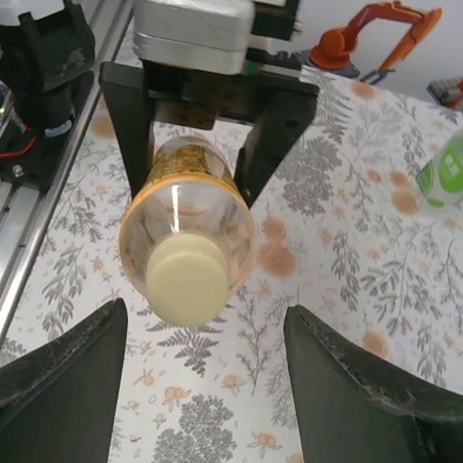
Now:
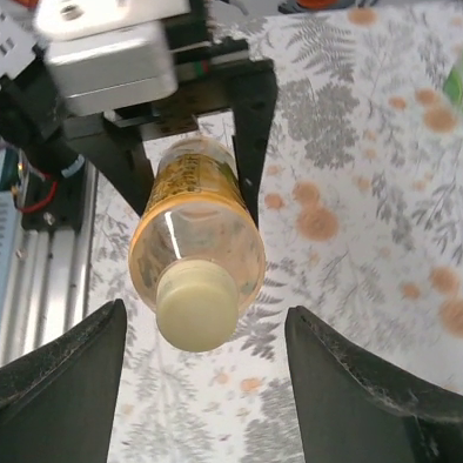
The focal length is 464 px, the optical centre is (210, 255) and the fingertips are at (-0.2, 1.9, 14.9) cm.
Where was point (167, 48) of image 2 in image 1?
[250, 30]
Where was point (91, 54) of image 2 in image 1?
[180, 3]
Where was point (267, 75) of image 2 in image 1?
[310, 99]
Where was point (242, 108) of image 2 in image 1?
[275, 121]
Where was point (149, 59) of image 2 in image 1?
[232, 32]
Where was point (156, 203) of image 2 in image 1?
[171, 174]
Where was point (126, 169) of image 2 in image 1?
[141, 136]
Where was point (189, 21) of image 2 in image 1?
[279, 15]
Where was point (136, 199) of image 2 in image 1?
[136, 170]
